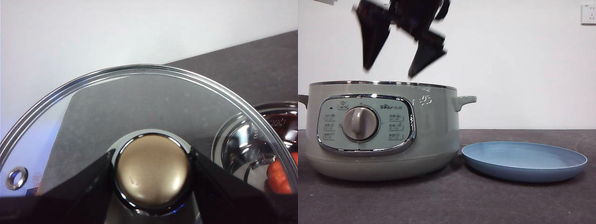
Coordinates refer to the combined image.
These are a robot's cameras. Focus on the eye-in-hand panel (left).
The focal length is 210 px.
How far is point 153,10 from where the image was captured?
699 millimetres

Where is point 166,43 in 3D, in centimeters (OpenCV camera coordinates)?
(5.1, -25.1, 77.4)

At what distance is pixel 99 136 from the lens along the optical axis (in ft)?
2.13

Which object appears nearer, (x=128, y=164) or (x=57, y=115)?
(x=128, y=164)

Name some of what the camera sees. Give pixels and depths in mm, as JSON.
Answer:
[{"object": "lid", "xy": [139, 107], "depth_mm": 695}]

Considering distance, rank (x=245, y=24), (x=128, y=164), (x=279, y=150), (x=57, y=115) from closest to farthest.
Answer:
(x=128, y=164) → (x=279, y=150) → (x=245, y=24) → (x=57, y=115)

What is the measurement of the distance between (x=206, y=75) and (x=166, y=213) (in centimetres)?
67.9

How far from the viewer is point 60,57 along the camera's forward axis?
785 millimetres

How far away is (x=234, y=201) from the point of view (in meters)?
0.07

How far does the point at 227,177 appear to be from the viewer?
0.303 ft

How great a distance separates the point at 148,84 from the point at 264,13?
45.6cm

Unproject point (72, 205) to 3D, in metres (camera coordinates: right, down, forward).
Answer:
(-0.027, 0.032, 0.073)

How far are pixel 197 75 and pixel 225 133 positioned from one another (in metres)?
0.22

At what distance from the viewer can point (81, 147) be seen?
0.64 meters

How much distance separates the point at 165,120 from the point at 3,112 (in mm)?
762

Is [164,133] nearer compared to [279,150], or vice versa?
[164,133]

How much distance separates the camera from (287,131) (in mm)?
404

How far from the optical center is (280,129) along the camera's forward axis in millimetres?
404
